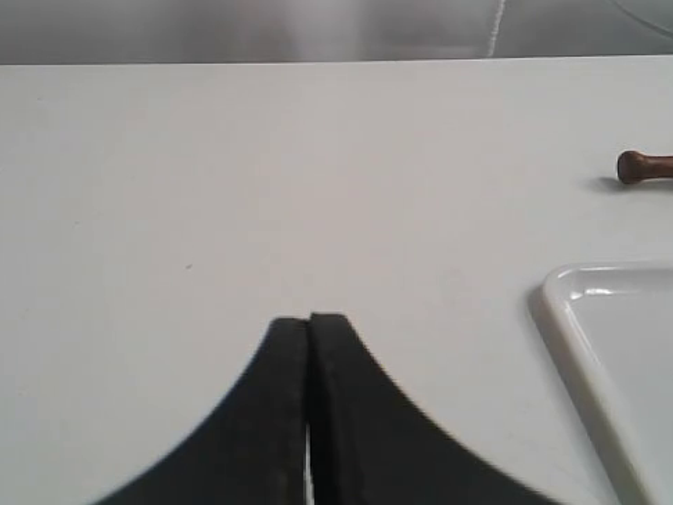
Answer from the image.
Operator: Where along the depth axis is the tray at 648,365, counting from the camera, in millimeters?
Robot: 357 millimeters
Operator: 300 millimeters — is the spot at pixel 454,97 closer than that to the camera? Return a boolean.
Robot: false
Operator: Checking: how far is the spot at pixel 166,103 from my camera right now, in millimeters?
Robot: 557 millimeters
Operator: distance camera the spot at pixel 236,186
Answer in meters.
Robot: 0.468 meters
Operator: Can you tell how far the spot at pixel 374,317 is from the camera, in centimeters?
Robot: 37.4 centimeters
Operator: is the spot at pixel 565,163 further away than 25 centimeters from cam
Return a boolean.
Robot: true
